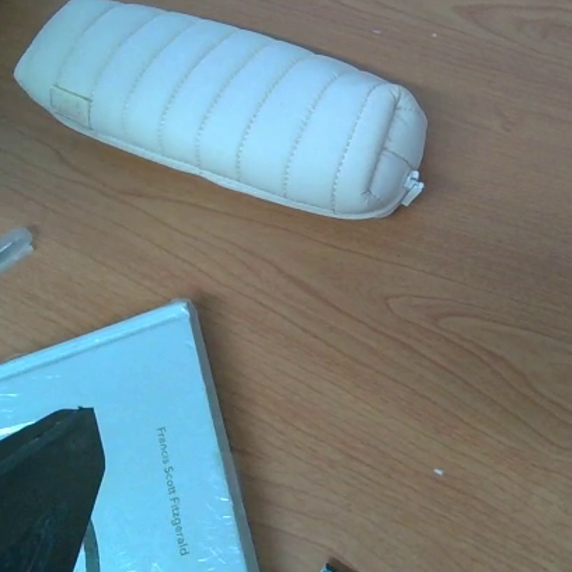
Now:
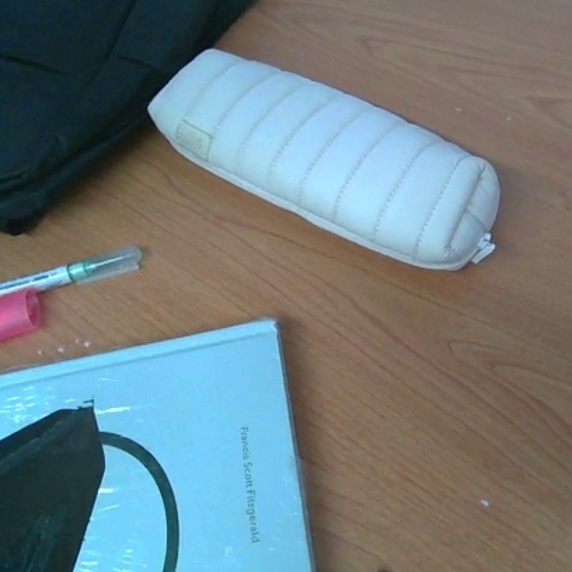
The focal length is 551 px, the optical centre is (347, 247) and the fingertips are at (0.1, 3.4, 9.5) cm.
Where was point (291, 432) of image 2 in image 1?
[215, 424]
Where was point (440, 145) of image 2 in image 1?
[351, 75]
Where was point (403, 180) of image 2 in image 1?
[308, 122]
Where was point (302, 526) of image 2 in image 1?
[234, 530]
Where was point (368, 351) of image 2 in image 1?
[297, 320]
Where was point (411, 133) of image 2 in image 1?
[317, 66]
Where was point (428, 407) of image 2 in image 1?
[368, 374]
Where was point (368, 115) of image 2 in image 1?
[267, 51]
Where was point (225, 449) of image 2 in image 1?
[141, 455]
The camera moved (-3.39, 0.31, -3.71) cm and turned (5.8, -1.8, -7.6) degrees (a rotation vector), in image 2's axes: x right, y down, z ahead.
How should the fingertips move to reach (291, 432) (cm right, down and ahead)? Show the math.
Same point in image 1: (215, 424)
Lens distortion: small
Without the rotation = (215, 424) rotated by (-5.8, 1.8, 7.6) degrees = (202, 467)
Disparity in x = 202 - 291 = -89 px
Pixels from centre = 202 - 347 = -145 px
Depth = (focal length * move right - pixels from centre * move ahead) / disparity = (551 * (-3.39) - (-145) * (-3.71)) / (-89) = (-1867.89 - 537.95) / (-89) = -2405.84 / (-89) = 27.0 cm
Right of the camera = (x - centre x) * depth / focal length = (291 - 347) * 27.0 / 551 = -2.7 cm
Down from the camera = (y - centre y) * depth / focal length = (432 - 247) * 27.0 / 551 = 9.1 cm
Offset = (right, down, depth) - fingertips = (-2.7, 9.1, 27.0) - (0.1, 3.4, 9.5) = (-2.8, 5.7, 17.5) cm
If I closed now, would that point be between the fingertips? no
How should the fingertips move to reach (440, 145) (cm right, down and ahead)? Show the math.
Same point in image 1: (351, 75)
Lens distortion: small
Without the rotation = (351, 75) rotated by (-5.8, 1.8, 7.6) degrees = (386, 137)
Disparity in x = 386 - 440 = -54 px
Pixels from centre = 386 - 347 = 39 px
Depth = (focal length * move right - pixels from centre * move ahead) / disparity = (551 * (-3.39) - 39 * (-3.71)) / (-54) = (-1867.89 - (-144.69)) / (-54) = -1723.2 / (-54) = 31.9 cm
Right of the camera = (x - centre x) * depth / focal length = (440 - 347) * 31.9 / 551 = 5.4 cm
Down from the camera = (y - centre y) * depth / focal length = (145 - 247) * 31.9 / 551 = -5.9 cm
Offset = (right, down, depth) - fingertips = (5.4, -5.9, 31.9) - (0.1, 3.4, 9.5) = (5.3, -9.3, 22.4) cm
If I closed now, would that point be between the fingertips? no
